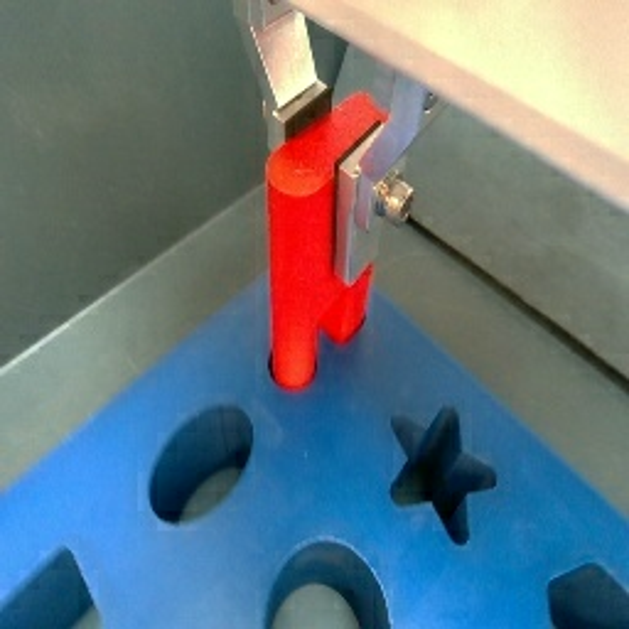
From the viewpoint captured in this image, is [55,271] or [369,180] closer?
[369,180]

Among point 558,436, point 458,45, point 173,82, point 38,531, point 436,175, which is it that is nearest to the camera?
point 458,45

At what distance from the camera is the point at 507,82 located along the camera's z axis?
0.065 m

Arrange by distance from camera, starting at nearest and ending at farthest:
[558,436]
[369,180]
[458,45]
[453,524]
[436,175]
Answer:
[458,45]
[369,180]
[453,524]
[558,436]
[436,175]

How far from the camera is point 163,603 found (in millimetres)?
129

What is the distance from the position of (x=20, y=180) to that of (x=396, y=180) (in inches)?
8.43

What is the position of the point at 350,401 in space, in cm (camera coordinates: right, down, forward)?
(1.9, 3.0, 17.4)

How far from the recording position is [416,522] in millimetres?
148

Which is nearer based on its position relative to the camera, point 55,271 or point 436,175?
point 55,271

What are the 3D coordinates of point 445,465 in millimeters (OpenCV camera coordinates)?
(65, 53, 179)

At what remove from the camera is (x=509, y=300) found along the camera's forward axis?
28.3cm

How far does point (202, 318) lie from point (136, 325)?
0.043 metres

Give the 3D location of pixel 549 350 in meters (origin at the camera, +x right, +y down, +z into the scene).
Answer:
(0.166, 0.019, 0.262)

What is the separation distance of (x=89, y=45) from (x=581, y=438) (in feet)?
1.106

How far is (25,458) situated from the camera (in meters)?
0.201

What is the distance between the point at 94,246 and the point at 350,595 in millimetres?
221

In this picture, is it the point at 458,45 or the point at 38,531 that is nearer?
the point at 458,45

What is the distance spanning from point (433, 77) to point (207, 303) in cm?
21.4

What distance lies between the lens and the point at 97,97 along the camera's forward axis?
229 mm

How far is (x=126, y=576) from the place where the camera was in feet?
0.434

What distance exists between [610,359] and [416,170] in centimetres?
17.2

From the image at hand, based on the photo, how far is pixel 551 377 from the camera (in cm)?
25.0

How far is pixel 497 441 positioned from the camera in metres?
0.168
